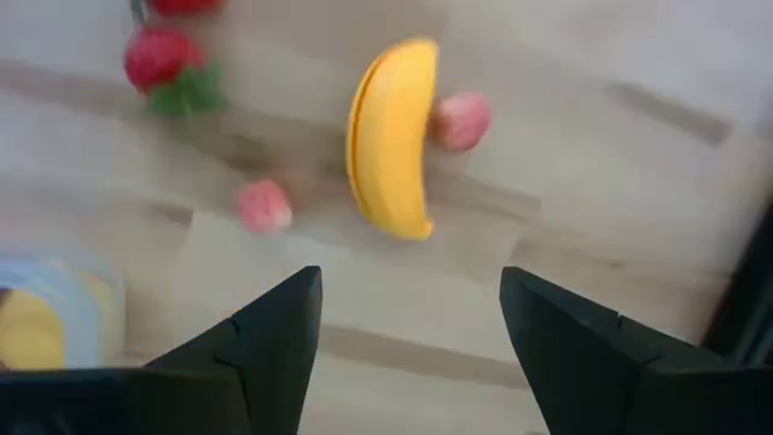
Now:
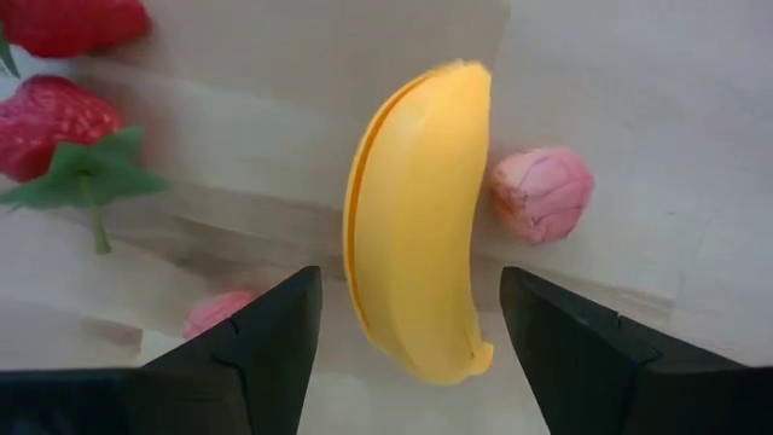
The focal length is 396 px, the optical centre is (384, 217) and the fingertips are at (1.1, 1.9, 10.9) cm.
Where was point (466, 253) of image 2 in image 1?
[419, 165]
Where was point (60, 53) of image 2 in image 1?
[169, 13]
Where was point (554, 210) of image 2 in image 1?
[469, 130]
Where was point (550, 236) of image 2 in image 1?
[465, 145]
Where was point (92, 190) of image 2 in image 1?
[186, 103]
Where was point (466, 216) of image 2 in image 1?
[419, 140]
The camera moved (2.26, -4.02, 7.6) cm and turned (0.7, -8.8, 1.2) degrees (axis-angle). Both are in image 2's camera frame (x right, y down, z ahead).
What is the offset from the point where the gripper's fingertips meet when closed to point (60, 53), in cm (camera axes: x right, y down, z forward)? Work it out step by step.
Same point in image 1: (169, 13)
Lens distortion: small
Corrected for the turn = (169, 13) rotated by (-0.7, 8.8, -1.2) degrees = (239, 36)
Shift in x = 239 - 60 = 179 px
Pixels from centre = 239 - 384 = -145 px
Depth = (focal length * move right - pixels from centre * move ahead) / shift = (396 * 2.26 - (-145) * 7.6) / 179 = (894.96 - (-1102)) / 179 = 1996.96 / 179 = 11.2 cm
Right of the camera = (x - centre x) * depth / focal length = (60 - 384) * 11.2 / 396 = -9.2 cm
Down from the camera = (y - centre y) * depth / focal length = (53 - 217) * 11.2 / 396 = -4.6 cm
Offset = (right, down, depth) - fingertips = (-9.2, -4.6, 11.2) - (1.1, 1.9, 10.9) = (-10.3, -6.5, 0.3) cm
Between the fingers? no
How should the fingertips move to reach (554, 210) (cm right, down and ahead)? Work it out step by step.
Same point in image 1: (469, 130)
Lens distortion: small
Corrected for the turn = (469, 130) rotated by (-0.7, 8.8, -1.2) degrees = (533, 129)
Shift in y = 129 - 210 = -81 px
Pixels from centre = 129 - 217 = -88 px
Depth = (focal length * move down - pixels from centre * move ahead) / shift = (396 * (-4.02) - (-88) * 7.6) / (-81) = (-1591.92 - (-668.8)) / (-81) = -923.12 / (-81) = 11.4 cm
Right of the camera = (x - centre x) * depth / focal length = (554 - 384) * 11.4 / 396 = 4.9 cm
Down from the camera = (y - centre y) * depth / focal length = (210 - 217) * 11.4 / 396 = -0.2 cm
Offset = (right, down, depth) - fingertips = (4.9, -0.2, 11.4) - (1.1, 1.9, 10.9) = (3.8, -2.1, 0.5) cm
Between the fingers? maybe
